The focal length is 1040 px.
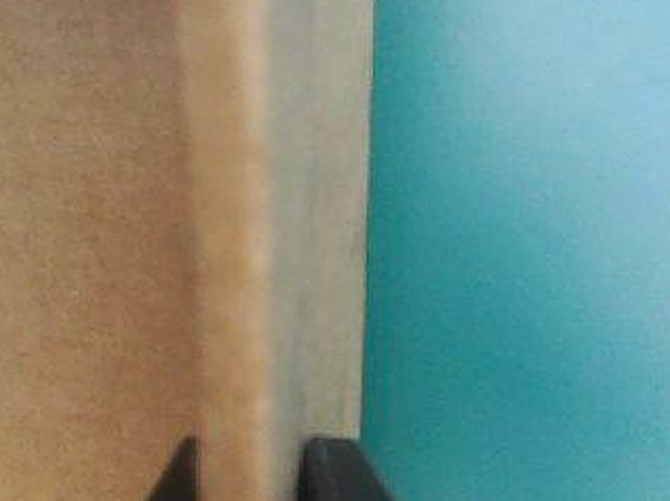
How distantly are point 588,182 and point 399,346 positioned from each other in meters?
0.05

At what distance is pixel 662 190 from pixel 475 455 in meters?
0.06

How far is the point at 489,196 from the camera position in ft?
0.67

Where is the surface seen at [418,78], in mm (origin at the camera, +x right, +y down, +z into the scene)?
(16, -34, 204)

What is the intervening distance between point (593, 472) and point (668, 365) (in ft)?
0.08

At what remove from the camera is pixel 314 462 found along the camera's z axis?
0.11 m

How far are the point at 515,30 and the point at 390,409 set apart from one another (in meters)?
0.08

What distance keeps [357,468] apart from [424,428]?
0.329ft

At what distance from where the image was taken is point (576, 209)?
0.660 ft

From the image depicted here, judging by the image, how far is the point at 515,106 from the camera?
0.20 metres

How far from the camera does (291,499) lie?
0.10 meters

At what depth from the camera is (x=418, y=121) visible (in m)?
0.20

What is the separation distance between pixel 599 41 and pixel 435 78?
0.101 feet

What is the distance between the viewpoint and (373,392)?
0.21 metres

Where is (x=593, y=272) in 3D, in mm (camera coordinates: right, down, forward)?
(48, 4, 201)

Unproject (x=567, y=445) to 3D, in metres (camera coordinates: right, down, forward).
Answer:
(0.044, 0.037, 0.204)

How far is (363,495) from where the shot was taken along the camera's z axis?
0.10 metres

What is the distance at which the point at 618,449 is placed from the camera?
0.665ft
